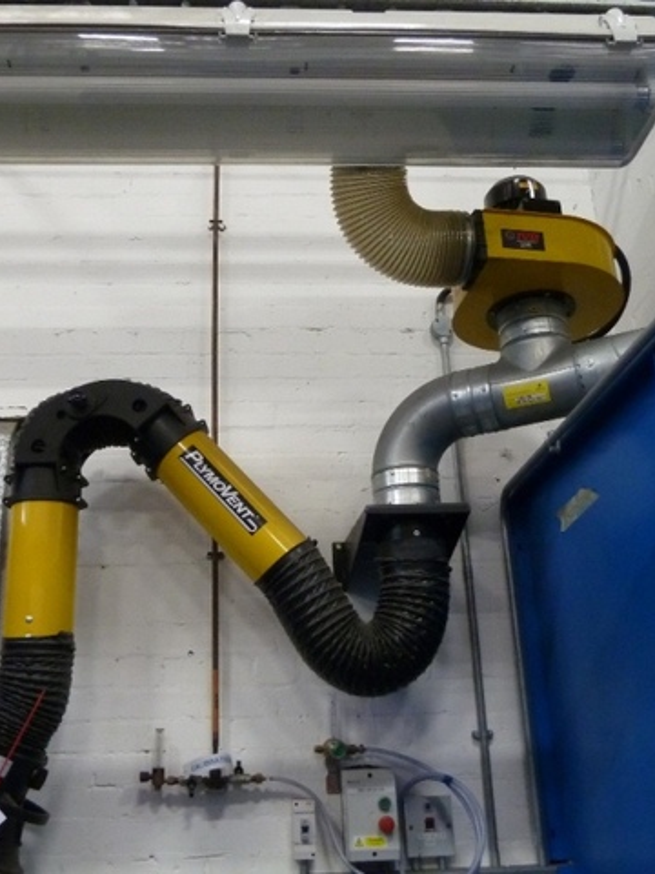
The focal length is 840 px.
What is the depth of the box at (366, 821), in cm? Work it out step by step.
Edge pixels: (367, 766), (372, 862)
Physical size ≈ 22.9 cm
Apparent size = sqrt((372 - 367)^2 + (862 - 766)^2) = 96 px
Depth = focal length * physical size / apparent size = 840 * 22.9 / 96 = 200.4 cm
